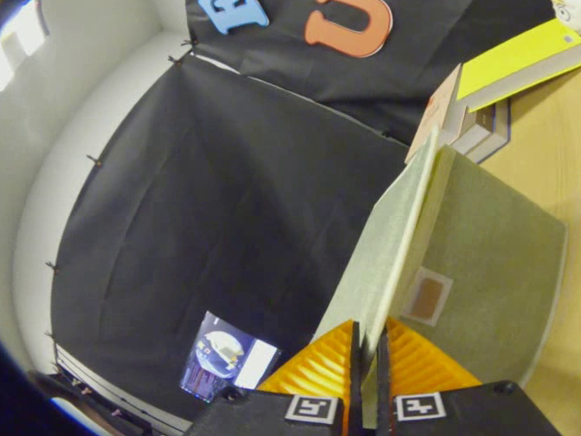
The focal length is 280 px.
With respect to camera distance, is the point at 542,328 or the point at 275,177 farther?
the point at 275,177

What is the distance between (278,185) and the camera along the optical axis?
108.8cm

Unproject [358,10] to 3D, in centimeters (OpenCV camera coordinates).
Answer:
(14.7, -72.8, 61.0)

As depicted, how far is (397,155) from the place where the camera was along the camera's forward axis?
1.019 meters

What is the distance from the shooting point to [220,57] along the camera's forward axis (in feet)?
3.863

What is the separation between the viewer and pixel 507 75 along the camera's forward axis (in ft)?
0.954

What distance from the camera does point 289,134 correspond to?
43.17 inches

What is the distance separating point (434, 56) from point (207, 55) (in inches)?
46.17

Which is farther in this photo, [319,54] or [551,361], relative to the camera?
[319,54]

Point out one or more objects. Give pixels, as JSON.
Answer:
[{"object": "lid", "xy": [384, 247]}]

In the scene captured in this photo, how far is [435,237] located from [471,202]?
46 millimetres

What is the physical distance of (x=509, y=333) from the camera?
0.507 ft

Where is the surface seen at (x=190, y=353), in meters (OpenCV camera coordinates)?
(-0.497, 0.675, 1.043)

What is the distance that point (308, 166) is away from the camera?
107.3 centimetres

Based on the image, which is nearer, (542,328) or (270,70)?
(542,328)

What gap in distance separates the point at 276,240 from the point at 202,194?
0.383 meters

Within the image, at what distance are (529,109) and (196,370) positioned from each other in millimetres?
1462

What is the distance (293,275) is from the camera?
1063mm
